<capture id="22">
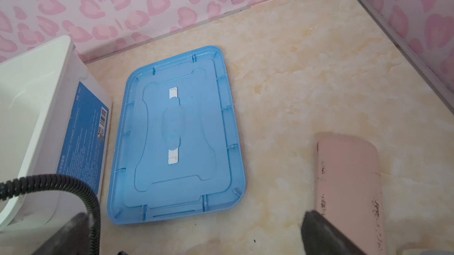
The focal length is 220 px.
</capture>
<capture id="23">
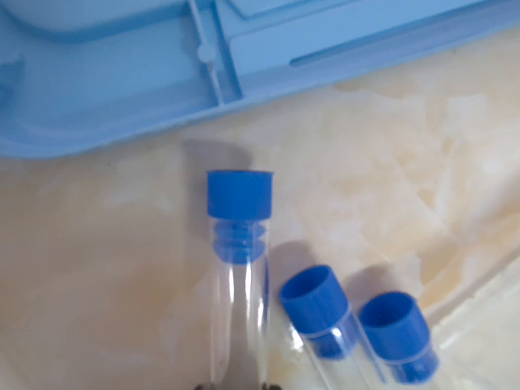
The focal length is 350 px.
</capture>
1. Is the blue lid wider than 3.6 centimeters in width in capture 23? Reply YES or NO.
NO
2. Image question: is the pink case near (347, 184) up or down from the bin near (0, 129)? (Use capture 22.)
down
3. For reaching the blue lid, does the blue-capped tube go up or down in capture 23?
down
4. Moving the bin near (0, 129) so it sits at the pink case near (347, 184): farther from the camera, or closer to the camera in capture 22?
closer
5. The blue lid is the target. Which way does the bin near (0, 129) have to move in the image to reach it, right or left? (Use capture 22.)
right
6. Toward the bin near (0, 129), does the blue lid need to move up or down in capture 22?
up
